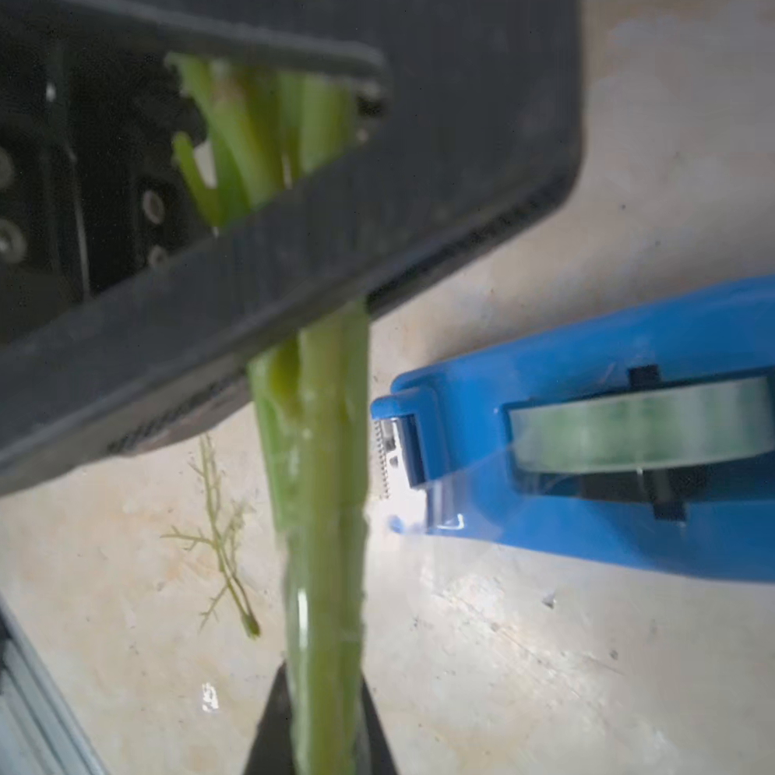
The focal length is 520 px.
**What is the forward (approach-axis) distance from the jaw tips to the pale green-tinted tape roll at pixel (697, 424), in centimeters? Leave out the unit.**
2.2

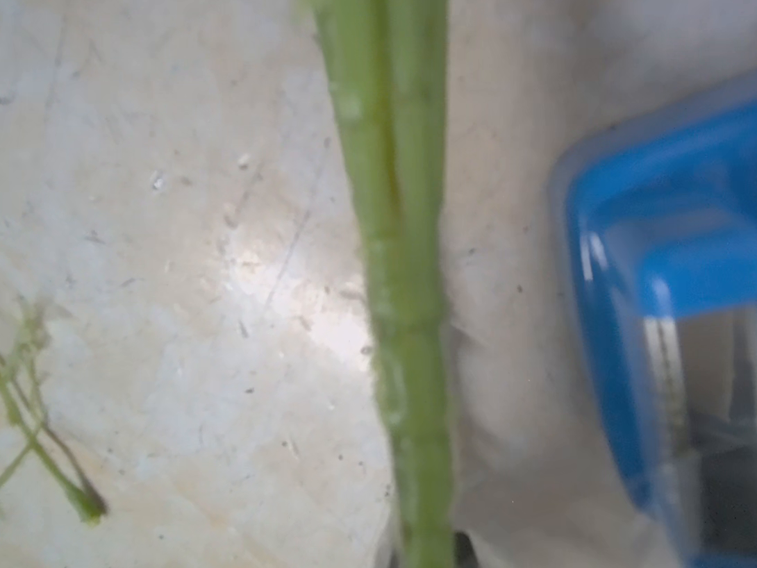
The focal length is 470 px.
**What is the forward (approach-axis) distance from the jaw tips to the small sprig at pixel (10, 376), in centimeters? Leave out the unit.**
3.5

